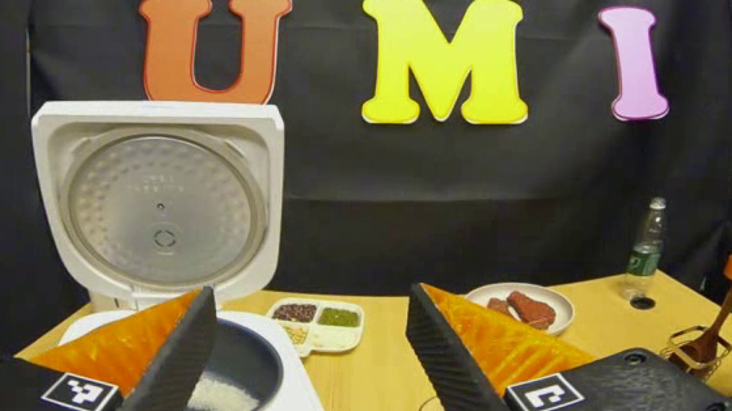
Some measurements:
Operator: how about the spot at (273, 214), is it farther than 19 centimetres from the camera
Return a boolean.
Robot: True
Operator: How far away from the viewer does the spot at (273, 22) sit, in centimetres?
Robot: Approx. 70.9 centimetres
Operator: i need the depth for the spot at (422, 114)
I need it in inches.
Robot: Approx. 31.3 inches
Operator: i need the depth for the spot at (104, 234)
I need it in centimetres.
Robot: Approx. 34.8 centimetres
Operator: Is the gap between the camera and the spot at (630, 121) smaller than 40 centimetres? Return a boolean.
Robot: False
